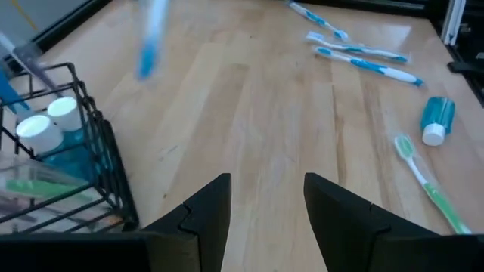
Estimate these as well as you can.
To hide the small blue bottle at pixel column 439, row 112, which half of the photo should you cover, the left or right?
right

With only the camera's flash lighting them and equally reflective surfaces, which should I tell someone will look dimmer, the small blue bottle at pixel column 439, row 112 or the blue mouthwash bottle at pixel column 39, row 132?
the small blue bottle

Which side of the blue mouthwash bottle at pixel column 39, row 132, left or right in the camera view, faces away from the small blue bottle at pixel column 439, row 112?
left

If a second camera were placed far out along the first camera's view direction, facing back at it, which object would it see as more distant, the small blue bottle at pixel column 439, row 112 or the blue mouthwash bottle at pixel column 39, row 132?
the blue mouthwash bottle

